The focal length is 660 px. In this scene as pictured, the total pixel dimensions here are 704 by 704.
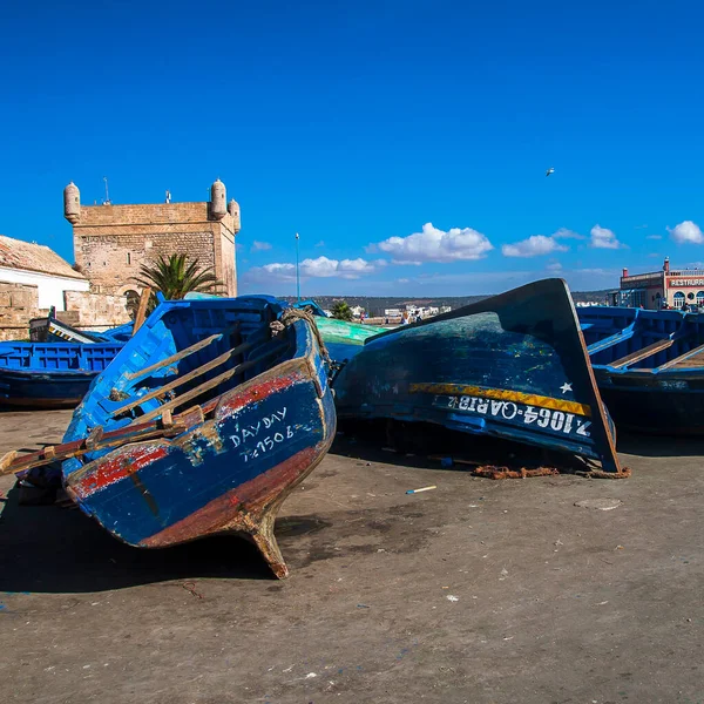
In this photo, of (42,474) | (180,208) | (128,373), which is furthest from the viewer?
(180,208)

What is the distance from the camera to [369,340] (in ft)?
31.9

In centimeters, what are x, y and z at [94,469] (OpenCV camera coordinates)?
(-162, 74, 415)

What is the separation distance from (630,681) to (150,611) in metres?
2.79

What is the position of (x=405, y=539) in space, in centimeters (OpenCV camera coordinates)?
(43, 151, 531)

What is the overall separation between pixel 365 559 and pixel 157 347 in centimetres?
530

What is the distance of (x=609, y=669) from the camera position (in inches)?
126

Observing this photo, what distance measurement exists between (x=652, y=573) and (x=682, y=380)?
159 inches

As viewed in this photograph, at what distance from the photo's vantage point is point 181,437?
167 inches

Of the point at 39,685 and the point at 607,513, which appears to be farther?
the point at 607,513

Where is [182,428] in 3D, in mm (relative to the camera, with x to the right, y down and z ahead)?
(-1105, 501, 4285)

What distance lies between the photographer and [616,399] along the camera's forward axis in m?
8.76

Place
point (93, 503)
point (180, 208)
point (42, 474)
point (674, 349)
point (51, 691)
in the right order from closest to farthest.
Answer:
point (51, 691) → point (93, 503) → point (42, 474) → point (674, 349) → point (180, 208)

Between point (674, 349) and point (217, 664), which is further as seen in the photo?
point (674, 349)

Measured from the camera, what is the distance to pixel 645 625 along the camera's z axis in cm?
363

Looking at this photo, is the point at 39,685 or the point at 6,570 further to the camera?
the point at 6,570

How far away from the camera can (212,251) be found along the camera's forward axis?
4044 centimetres

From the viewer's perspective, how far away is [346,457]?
8453mm

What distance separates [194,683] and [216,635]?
0.52 m

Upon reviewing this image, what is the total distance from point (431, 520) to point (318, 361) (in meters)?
1.74

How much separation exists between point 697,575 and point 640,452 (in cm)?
392

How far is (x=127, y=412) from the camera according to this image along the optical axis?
7.28 m

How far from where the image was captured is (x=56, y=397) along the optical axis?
1375cm
